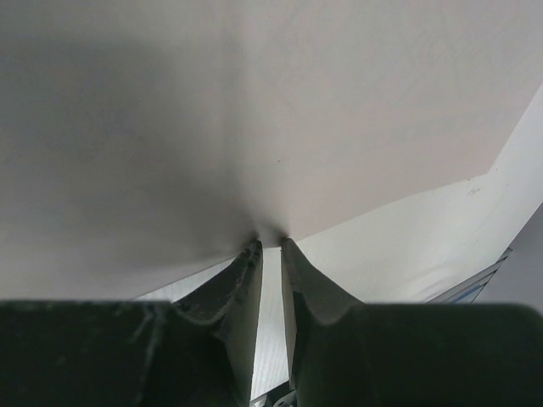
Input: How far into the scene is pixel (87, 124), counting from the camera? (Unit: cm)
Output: About 8 cm
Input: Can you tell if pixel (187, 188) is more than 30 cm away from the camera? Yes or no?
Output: No
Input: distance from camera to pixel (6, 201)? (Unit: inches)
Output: About 3 in
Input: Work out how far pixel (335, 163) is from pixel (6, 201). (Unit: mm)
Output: About 115 mm
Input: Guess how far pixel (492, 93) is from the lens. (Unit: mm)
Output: About 181 mm
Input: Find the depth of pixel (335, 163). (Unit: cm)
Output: About 15 cm
